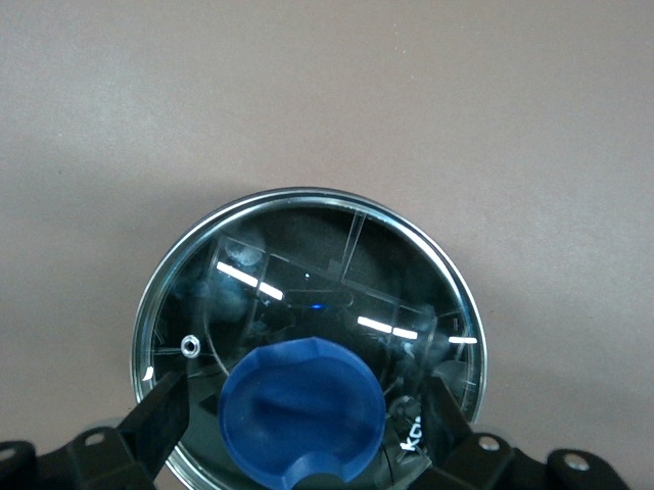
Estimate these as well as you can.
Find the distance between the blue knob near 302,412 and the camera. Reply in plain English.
Depth: 14.4 centimeters.
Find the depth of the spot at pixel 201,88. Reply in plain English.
That's 26.3 centimeters.
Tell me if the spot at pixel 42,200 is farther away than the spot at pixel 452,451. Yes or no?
Yes.
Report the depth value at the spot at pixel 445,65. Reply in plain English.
About 26.1 centimeters.
